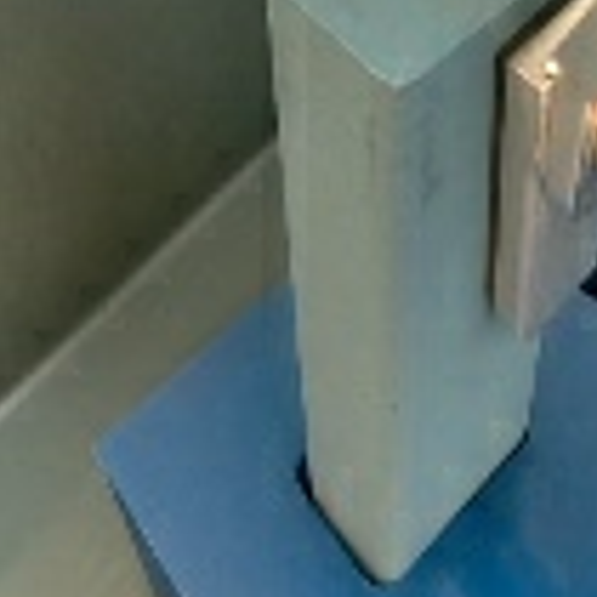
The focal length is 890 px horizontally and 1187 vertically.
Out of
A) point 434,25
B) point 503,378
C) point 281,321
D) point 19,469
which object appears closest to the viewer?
point 434,25

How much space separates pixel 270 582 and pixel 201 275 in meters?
0.113

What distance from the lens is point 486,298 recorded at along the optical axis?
0.136 meters

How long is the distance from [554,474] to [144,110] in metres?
0.142

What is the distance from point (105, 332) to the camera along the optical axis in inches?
10.23

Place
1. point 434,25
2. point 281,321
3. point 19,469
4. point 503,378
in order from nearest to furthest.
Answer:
point 434,25, point 503,378, point 281,321, point 19,469

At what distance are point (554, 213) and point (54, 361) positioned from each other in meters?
0.171

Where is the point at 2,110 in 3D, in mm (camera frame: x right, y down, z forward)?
(-71, -34, 231)

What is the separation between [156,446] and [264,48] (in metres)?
0.125

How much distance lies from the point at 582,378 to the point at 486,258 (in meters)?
0.060

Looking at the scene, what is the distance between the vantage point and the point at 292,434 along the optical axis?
0.180m

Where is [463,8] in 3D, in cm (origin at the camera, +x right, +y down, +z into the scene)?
(2.0, -2.6, 10.7)

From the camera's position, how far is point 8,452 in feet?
0.801

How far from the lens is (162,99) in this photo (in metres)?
0.258

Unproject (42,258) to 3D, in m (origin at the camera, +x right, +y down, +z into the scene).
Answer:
(-0.066, -0.007, 0.247)

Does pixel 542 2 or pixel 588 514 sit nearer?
pixel 542 2

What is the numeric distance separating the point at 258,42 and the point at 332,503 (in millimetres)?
139

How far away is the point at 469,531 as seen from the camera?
0.542 feet

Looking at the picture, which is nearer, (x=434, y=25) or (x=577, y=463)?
(x=434, y=25)

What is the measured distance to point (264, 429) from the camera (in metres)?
0.181

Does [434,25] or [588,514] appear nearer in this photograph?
[434,25]

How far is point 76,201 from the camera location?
24.9cm

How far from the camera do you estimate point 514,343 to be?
5.91 inches
